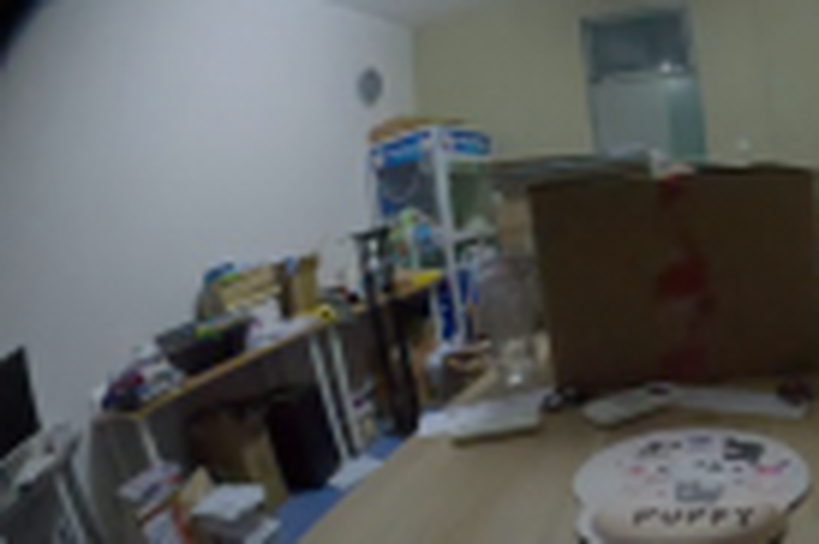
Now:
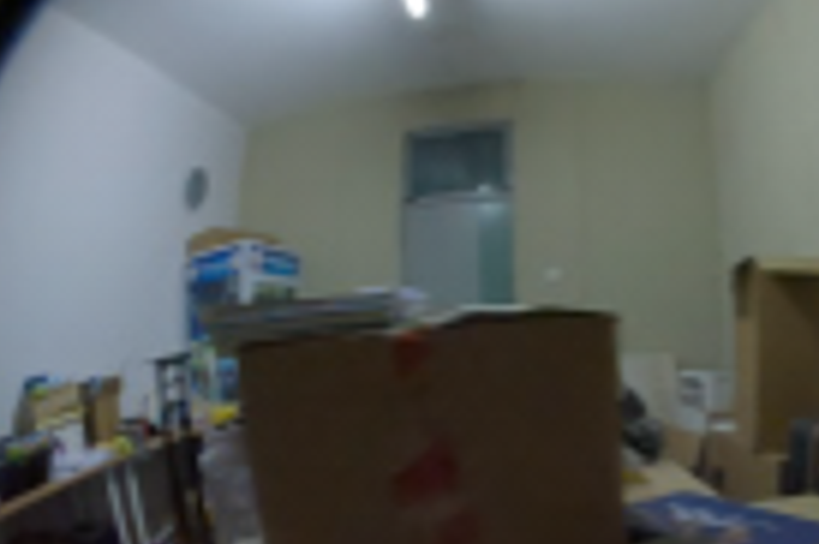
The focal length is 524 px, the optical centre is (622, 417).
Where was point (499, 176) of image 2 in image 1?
[680, 55]
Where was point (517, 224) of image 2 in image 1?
[703, 98]
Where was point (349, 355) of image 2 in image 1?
[624, 192]
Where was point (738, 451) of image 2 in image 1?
out of view
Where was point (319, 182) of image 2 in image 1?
[500, 69]
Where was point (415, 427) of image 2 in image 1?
[673, 243]
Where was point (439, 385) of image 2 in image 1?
[691, 214]
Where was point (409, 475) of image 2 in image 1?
[667, 277]
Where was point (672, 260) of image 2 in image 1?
out of view
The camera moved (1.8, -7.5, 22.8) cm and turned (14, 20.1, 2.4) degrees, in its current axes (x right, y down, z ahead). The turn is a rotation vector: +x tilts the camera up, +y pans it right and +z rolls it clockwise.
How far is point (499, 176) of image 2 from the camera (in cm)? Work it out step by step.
Same point in image 1: (680, 55)
Lens distortion: too large to triangulate
Estimated depth ≈ 355.7 cm
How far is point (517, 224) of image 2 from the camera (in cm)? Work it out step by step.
Same point in image 1: (703, 98)
Lens distortion: too large to triangulate
Estimated depth ≈ 362.9 cm
